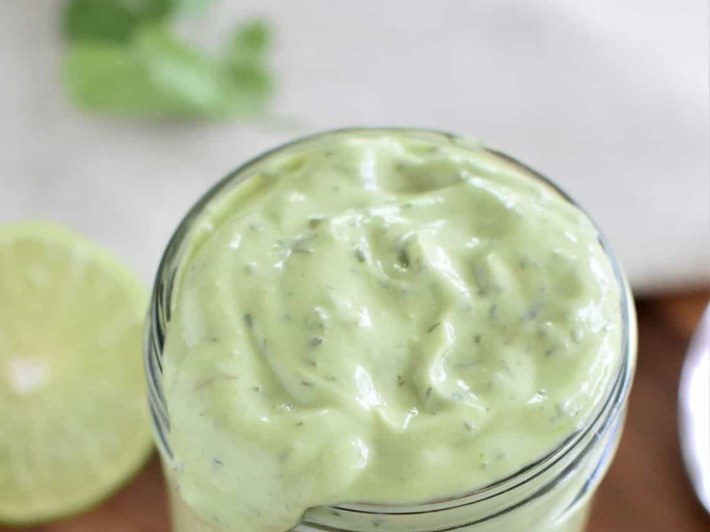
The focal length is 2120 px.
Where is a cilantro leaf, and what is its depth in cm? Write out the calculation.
Location: (163, 80)
Edge pixels: (63, 69), (273, 87)
Size in pixels = sqrt((273 - 63)^2 + (87 - 69)^2) = 211 px
Actual size ≈ 4.4 cm
Depth = focal length * actual size / size in pixels = 2120 * 4.4 / 211 = 44.2 cm
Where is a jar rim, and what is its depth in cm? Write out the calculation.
Location: (448, 501)
Edge pixels: (164, 252), (620, 405)
Size in pixels = sqrt((620 - 164)^2 + (405 - 252)^2) = 481 px
Actual size ≈ 7.1 cm
Depth = focal length * actual size / size in pixels = 2120 * 7.1 / 481 = 31.3 cm
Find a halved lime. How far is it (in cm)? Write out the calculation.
Location: (17, 373)
Edge pixels: (15, 223), (20, 522)
Size in pixels = sqrt((20 - 15)^2 + (522 - 223)^2) = 299 px
Actual size ≈ 5.8 cm
Depth = focal length * actual size / size in pixels = 2120 * 5.8 / 299 = 41.1 cm
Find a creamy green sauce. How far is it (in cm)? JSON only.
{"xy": [369, 361], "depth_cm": 30.3}
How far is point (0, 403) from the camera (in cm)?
41.1
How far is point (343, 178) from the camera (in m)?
0.320
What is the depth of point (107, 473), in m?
0.411
